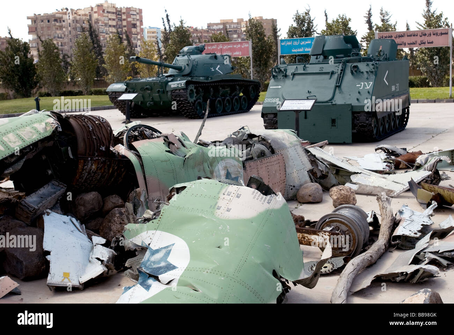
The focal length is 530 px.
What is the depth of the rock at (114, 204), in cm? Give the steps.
Opposite edges: (102, 210), (123, 201)
True size ≈ 27.9 cm
Size in pixels = √((123 − 102)² + (210 − 201)²) = 23 px
Distance from the camera = focal length × true size / size in pixels = 530 × 27.9 / 23 = 642.9 cm
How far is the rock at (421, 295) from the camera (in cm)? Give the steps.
Opposite edges: (400, 302), (443, 302)
True size ≈ 31.8 cm
Size in pixels = 443 − 400 = 43 px
Distance from the camera = focal length × true size / size in pixels = 530 × 31.8 / 43 = 392.0 cm
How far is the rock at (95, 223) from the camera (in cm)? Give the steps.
Opposite edges: (100, 216), (93, 231)
True size ≈ 18.8 cm
Size in pixels = √((100 − 93)² + (231 − 216)²) = 17 px
Distance from the camera = focal length × true size / size in pixels = 530 × 18.8 / 17 = 586.1 cm
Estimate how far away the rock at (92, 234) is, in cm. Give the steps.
Opposite edges: (85, 228), (99, 236)
True size ≈ 16.8 cm
Size in pixels = √((99 − 85)² + (236 − 228)²) = 16 px
Distance from the camera = focal length × true size / size in pixels = 530 × 16.8 / 16 = 556.5 cm
